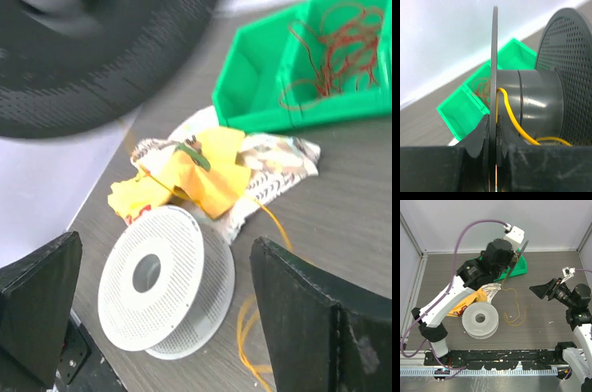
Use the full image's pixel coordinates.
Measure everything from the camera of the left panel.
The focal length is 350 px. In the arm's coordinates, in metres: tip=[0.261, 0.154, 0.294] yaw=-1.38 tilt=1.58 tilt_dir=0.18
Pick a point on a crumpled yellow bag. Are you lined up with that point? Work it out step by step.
Crumpled yellow bag: at (213, 167)
Going straight down, the gripper lands at: (366, 377)
Offset right in the image ~ -0.104 m
Offset up in the image ~ 0.304 m
Image right, in the arm's axes = (cos(yaw), sin(yaw)) = (cos(-1.38), sin(-1.38)) = (0.190, -0.982)
Image up, in the arm's axes = (-sin(yaw), cos(yaw)) = (0.982, 0.190)
Move = offset right * image right + offset up * image up = -0.104 * (0.190, -0.982) + 0.304 * (0.982, 0.190) = (0.279, 0.160) m
Target = tip + move = (0.261, 0.154) + (0.279, 0.160) = (0.540, 0.314) m
Length of the move = sqrt(0.279**2 + 0.160**2) = 0.322 m
Lined up (within 0.02 m)? 0.322 >= 0.02, so no
